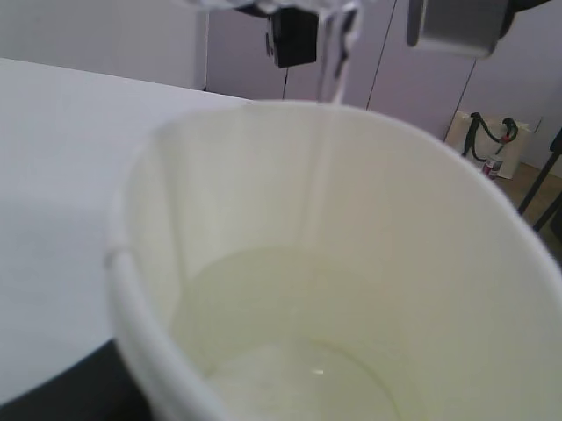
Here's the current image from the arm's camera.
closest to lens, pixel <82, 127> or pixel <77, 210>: pixel <77, 210>
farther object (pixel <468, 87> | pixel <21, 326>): pixel <468, 87>
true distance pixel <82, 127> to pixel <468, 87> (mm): 1770
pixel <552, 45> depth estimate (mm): 1725
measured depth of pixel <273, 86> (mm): 1787
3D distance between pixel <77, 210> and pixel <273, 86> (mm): 1578
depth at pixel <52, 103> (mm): 404
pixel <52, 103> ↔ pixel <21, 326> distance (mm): 262
